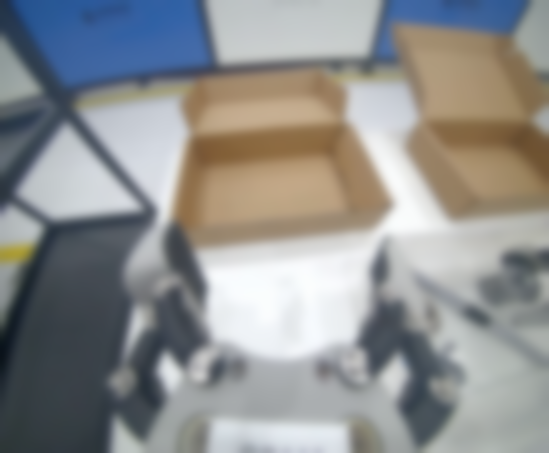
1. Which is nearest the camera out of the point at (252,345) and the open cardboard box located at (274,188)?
point at (252,345)
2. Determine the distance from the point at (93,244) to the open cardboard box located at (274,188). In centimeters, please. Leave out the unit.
46.9
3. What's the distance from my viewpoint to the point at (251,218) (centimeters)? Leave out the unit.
35.7
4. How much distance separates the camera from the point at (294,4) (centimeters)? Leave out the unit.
123.1
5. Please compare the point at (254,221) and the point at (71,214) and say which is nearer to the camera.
point at (254,221)
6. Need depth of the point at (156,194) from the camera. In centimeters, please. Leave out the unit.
89.7
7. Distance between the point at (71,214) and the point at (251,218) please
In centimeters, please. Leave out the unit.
96.7
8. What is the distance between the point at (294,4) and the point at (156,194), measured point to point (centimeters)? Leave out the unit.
149.2
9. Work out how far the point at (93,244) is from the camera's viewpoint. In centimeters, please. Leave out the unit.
49.1
